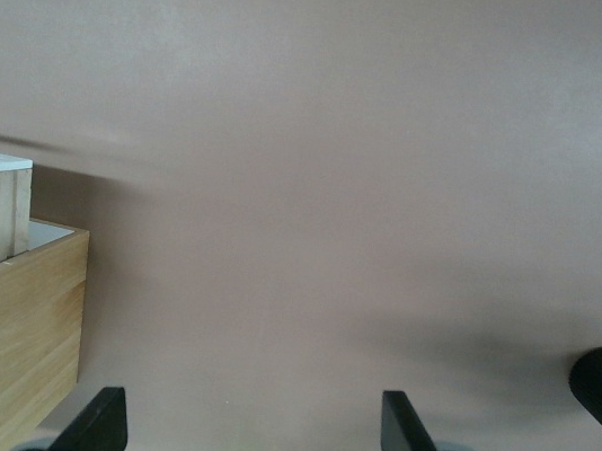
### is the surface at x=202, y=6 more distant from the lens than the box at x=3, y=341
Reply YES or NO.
YES.

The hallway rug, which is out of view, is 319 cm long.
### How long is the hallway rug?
The hallway rug is 319 cm long.

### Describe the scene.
A plain, pale grey-pink surface fills most of the view, with soft shadows on it. At the left edge is a light wood-grain box-like object with a smaller pale piece at its top. Dark gripper fingers show along the bottom, and a black rounded object pokes in at the lower right.

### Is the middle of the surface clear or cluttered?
Clear

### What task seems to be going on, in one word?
Unclear

